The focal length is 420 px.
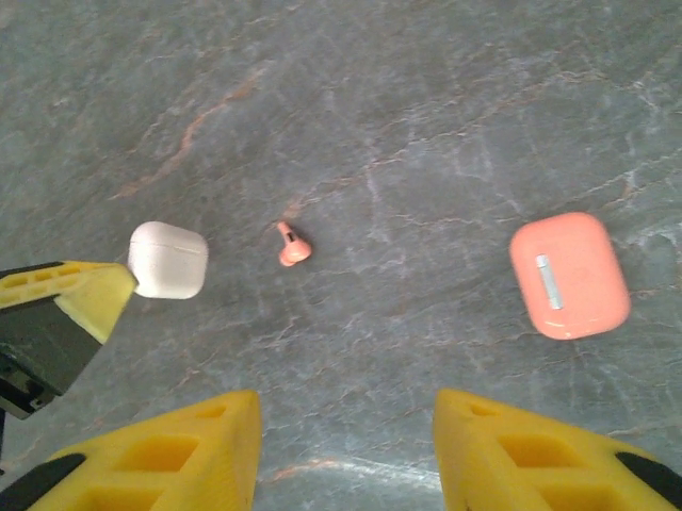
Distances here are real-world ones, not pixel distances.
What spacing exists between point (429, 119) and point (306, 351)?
168 mm

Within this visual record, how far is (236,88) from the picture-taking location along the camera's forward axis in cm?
30.5

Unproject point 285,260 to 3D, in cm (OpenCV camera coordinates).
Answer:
(-4.0, 0.5, 27.6)

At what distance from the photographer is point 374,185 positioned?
0.26 metres

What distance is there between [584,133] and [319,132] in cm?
15.5

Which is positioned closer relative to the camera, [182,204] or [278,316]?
[278,316]

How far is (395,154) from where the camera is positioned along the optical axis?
253 millimetres

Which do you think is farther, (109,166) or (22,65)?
(22,65)

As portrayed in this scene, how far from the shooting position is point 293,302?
0.28 meters

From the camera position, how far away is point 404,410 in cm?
25.2

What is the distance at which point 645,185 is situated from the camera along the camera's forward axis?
0.657ft

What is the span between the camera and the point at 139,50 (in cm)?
34.8

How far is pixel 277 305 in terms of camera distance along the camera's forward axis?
0.29 metres

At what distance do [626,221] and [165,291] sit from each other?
0.824 ft

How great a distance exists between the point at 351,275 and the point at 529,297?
0.350 ft

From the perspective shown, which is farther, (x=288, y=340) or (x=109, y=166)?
(x=109, y=166)

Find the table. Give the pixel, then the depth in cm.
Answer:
(426, 106), 24.5 cm

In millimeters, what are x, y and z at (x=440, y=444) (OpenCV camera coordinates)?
(20, 41, 87)
